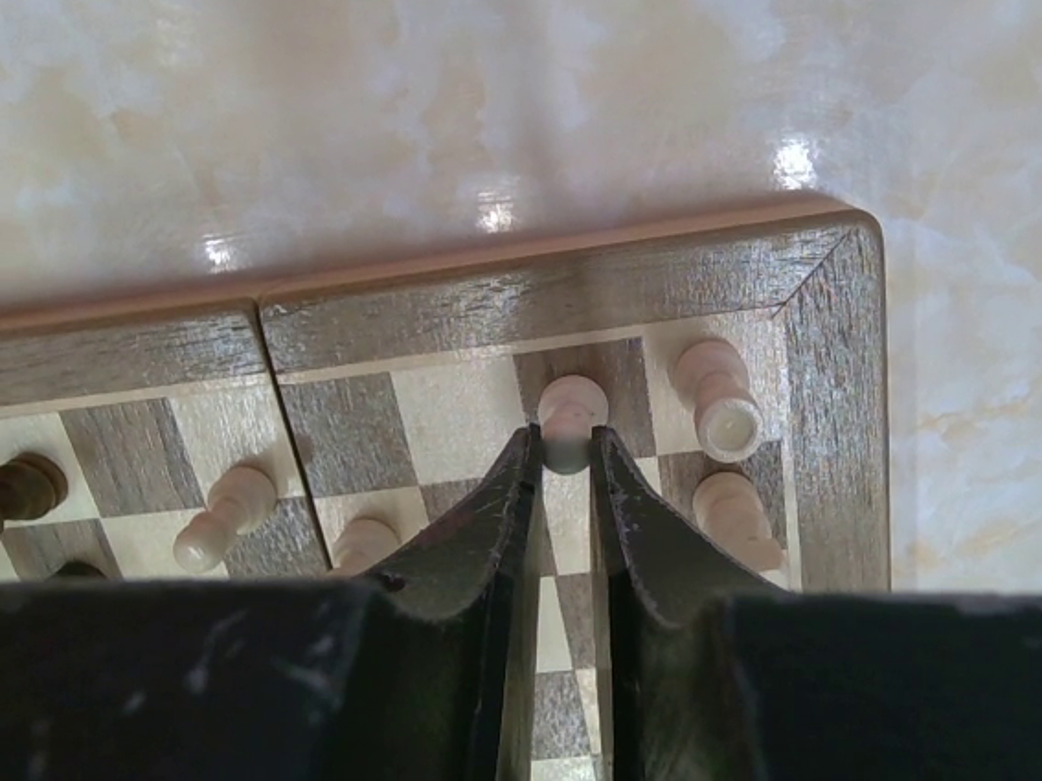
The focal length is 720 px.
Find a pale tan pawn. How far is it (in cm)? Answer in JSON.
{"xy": [243, 497], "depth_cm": 17.2}
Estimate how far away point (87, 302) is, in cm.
19.6
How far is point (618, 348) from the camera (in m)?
0.167
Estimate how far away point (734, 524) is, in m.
0.157
